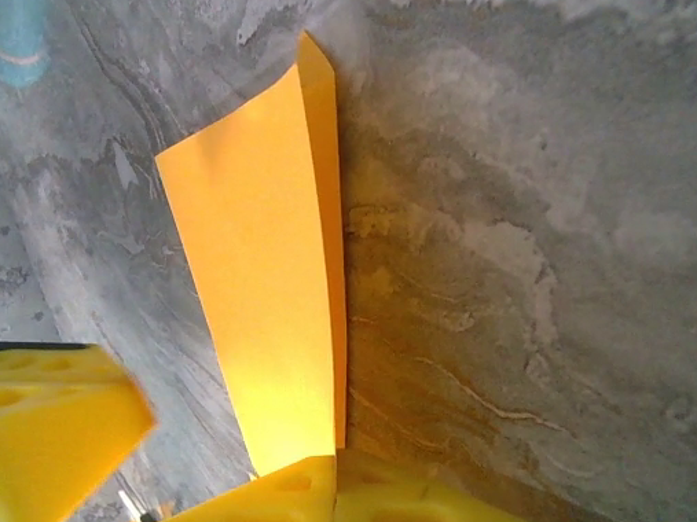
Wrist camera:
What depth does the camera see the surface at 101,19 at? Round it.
16 cm.
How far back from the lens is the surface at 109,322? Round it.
33 cm.
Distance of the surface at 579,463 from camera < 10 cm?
Yes.
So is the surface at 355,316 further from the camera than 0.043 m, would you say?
Yes.
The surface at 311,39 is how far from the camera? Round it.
9 cm.
